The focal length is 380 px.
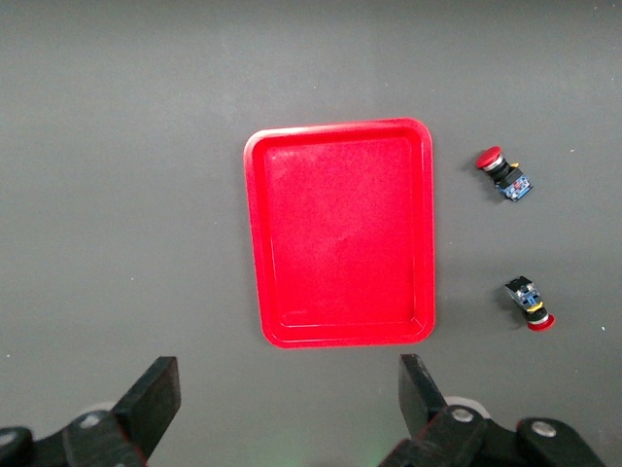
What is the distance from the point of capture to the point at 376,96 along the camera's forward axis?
0.54m

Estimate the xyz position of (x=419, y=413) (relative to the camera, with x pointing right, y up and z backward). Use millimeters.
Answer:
(34, -57, -121)

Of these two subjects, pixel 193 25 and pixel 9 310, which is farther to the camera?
pixel 9 310

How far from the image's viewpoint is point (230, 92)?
0.55 meters

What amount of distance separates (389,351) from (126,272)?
44.7 centimetres

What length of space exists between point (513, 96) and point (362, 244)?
0.30 m

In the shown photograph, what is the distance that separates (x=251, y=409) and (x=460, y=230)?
17.97 inches

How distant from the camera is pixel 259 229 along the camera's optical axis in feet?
1.84

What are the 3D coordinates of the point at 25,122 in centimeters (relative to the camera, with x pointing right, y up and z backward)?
(-44.4, 17.8, -57.6)

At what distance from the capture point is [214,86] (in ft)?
1.80

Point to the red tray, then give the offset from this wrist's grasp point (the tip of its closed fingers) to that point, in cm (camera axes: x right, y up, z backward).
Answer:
(339,233), offset (5.0, 6.8, -41.4)

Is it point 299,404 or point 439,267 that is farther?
point 299,404

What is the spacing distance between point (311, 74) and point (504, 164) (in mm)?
302

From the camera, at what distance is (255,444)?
65.9 cm

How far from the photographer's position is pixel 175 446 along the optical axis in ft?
2.20

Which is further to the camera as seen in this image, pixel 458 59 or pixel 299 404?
pixel 299 404

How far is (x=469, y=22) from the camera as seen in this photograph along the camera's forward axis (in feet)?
1.68

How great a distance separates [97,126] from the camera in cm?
57.1
